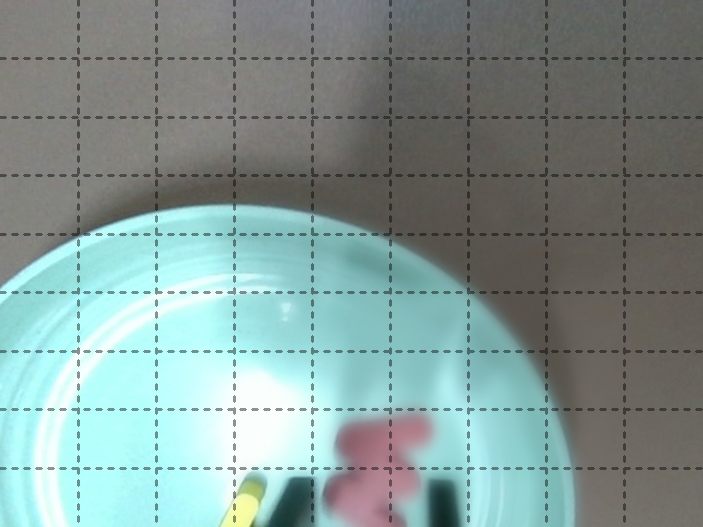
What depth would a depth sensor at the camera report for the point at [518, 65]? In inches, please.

Around 7.2 inches.

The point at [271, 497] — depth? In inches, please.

Maybe 8.1 inches.

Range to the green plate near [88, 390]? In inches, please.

Approximately 8.0 inches.

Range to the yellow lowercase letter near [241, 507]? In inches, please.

7.9 inches, roughly.

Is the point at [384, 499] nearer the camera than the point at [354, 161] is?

Yes.

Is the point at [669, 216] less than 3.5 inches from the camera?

No.

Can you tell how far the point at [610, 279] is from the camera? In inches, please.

7.6 inches.

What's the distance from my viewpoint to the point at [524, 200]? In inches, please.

Its depth is about 7.5 inches.

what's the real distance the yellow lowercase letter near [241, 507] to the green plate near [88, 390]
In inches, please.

Approximately 2.5 inches.

